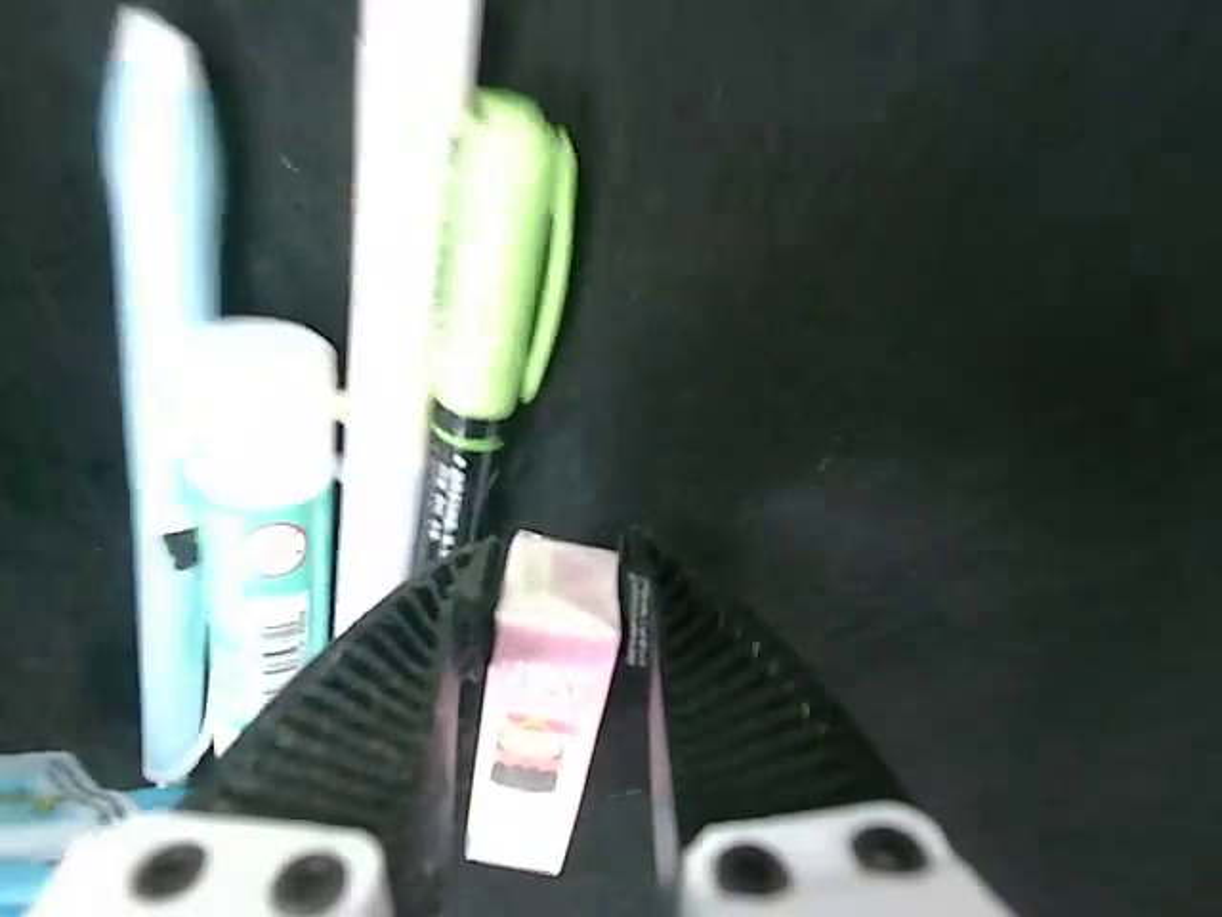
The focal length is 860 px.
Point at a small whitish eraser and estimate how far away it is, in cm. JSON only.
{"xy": [558, 612], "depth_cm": 12.5}
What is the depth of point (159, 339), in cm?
12.7
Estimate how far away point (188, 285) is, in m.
0.126
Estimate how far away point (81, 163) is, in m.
0.124
